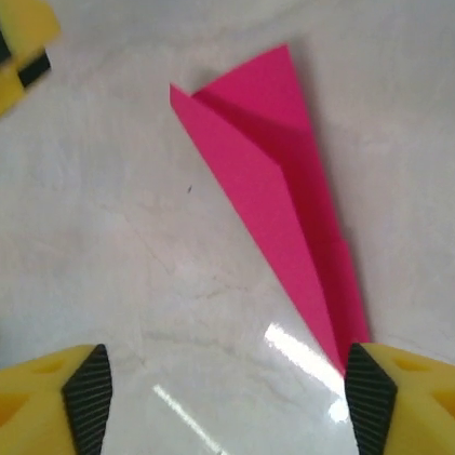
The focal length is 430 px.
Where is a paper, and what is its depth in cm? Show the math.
Pixel: (246, 123)
Edge pixels: (228, 73), (334, 365)
Size in the image = sqrt((334 - 228)**2 + (365 - 73)**2) = 311 px
Real size ~ 15.6 cm
Distance from the camera = focal length * real size / size in the image = 430 * 15.6 / 311 = 21.6 cm
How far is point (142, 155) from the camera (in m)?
0.287
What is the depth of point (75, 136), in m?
0.339
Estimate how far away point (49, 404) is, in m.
0.067
